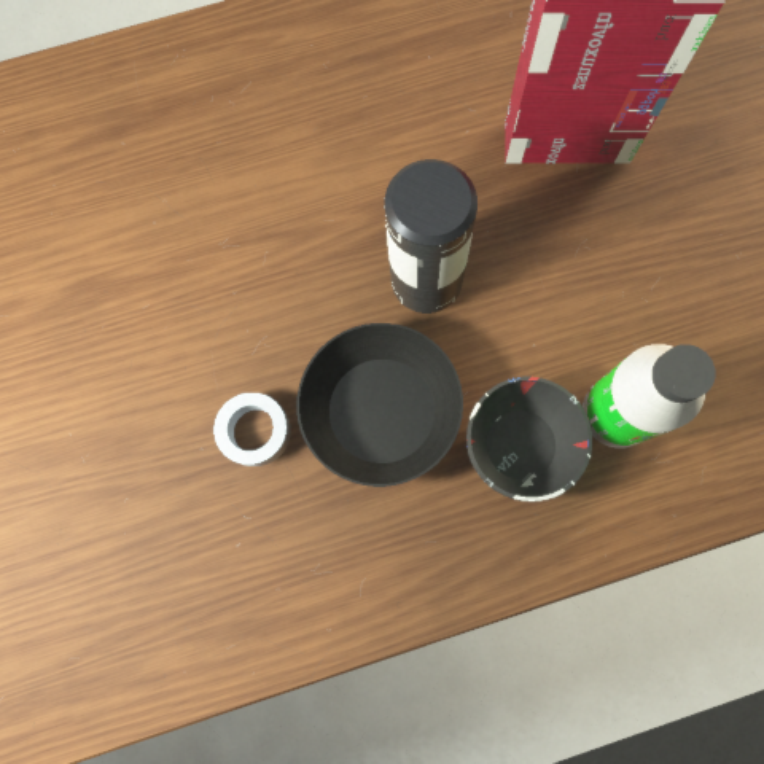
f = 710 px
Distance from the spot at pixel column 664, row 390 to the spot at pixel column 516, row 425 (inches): 5.5
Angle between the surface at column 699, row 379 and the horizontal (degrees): 0
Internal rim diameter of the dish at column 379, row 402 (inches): 4.3
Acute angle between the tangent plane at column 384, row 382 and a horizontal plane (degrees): 0
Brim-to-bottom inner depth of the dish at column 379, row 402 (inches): 1.2
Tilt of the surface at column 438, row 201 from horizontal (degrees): 0
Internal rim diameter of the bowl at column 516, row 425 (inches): 3.0
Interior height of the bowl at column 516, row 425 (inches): 1.5
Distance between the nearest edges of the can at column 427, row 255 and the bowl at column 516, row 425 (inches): 2.8
